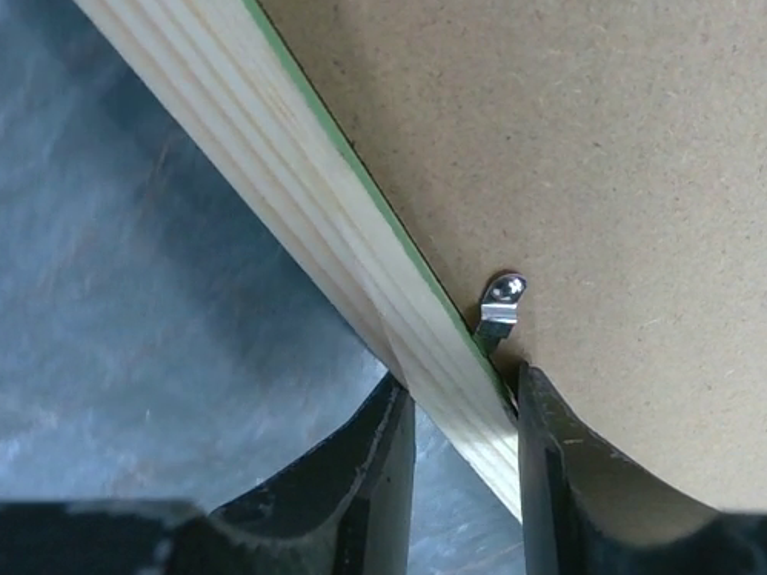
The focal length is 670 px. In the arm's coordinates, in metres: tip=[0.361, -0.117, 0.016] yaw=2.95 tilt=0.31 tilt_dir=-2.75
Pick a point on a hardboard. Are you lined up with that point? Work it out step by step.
Hardboard: at (761, 126)
Going straight down, the gripper lands at: (467, 377)
Offset right in the image ≈ 0.061 m
Offset up in the image ≈ 0.051 m
Image right, in the arm's axes = (cos(yaw), sin(yaw)) = (cos(2.95), sin(2.95)) = (-0.982, 0.190)
Image up, in the arm's axes = (-sin(yaw), cos(yaw)) = (-0.190, -0.982)
Move = offset right × image right + offset up × image up = 0.061 × (-0.982, 0.190) + 0.051 × (-0.190, -0.982) = (-0.070, -0.038) m
New position = tip + move = (0.361, -0.117) + (-0.070, -0.038) = (0.291, -0.155) m
Length of the move = √((-0.070)² + (-0.038)²) = 0.080 m
Lined up (within 0.02 m)? 0.080 ≥ 0.02, so no
